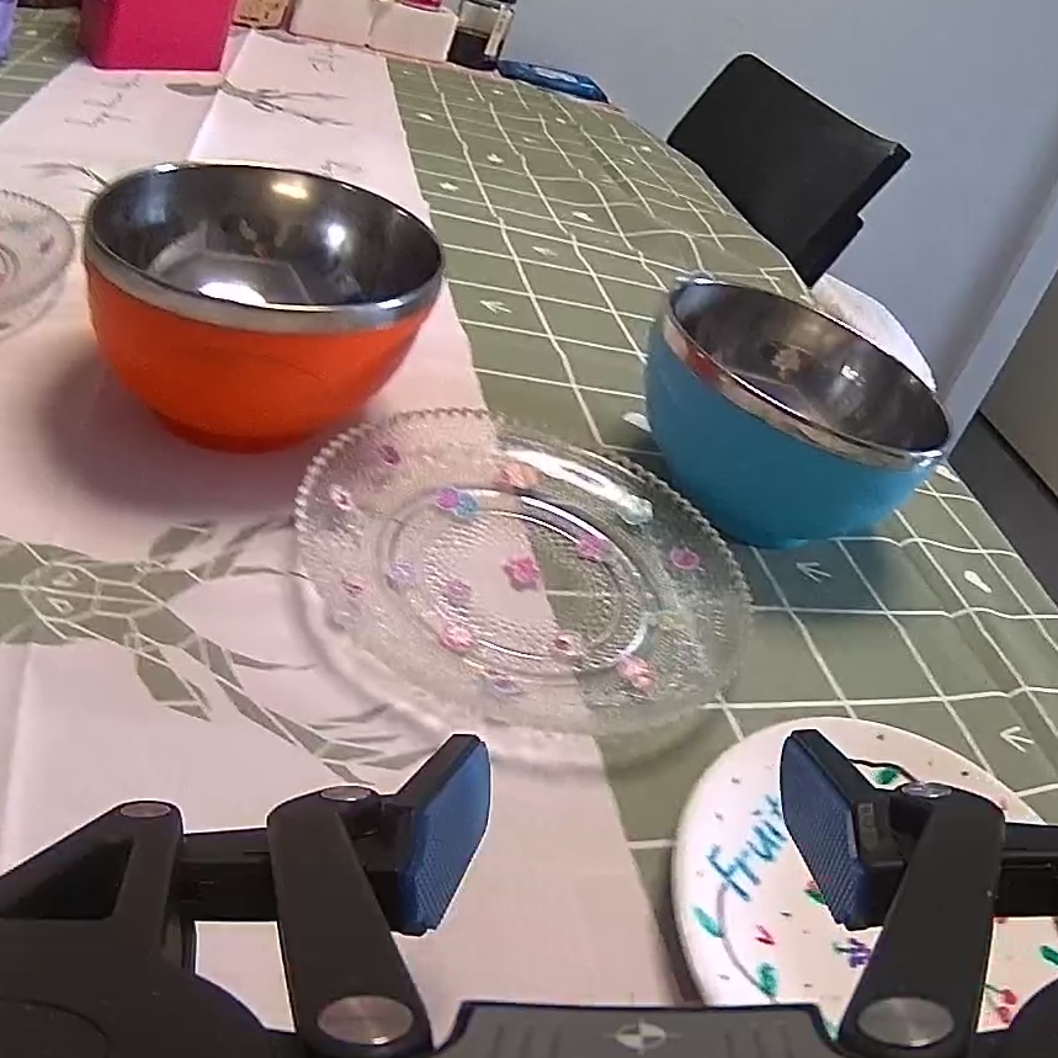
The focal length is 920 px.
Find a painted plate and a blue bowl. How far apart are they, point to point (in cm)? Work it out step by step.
Painted plate: at (760, 937), depth ≈ 21.4 cm
Blue bowl: at (788, 426), depth ≈ 31.2 cm
Difference in the image plane ≈ 14.0 cm
Depth difference = 31.2 - 21.4 = 9.8 cm
Total distance = √(difference in the image plane² + depth difference²) = √(14.0² + 9.8²) = 17.1 cm
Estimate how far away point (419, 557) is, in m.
0.291
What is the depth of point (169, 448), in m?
0.285
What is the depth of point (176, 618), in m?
0.231
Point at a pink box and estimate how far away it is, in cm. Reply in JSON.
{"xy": [158, 3], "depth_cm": 58.5}
